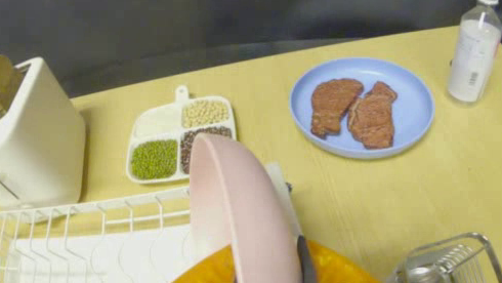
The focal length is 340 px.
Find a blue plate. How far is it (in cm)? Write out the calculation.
Location: (415, 104)
Opposite edges: (290, 108), (432, 108)
Apparent size = 432 - 290 = 142 px
Physical size ≈ 20.1 cm
Distance = focal length × physical size / apparent size = 340 × 20.1 / 142 = 48.1 cm
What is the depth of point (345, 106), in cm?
45.7
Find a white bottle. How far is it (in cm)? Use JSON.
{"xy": [478, 27], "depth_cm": 36.3}
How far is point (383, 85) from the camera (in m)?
0.482
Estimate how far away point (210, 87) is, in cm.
55.6
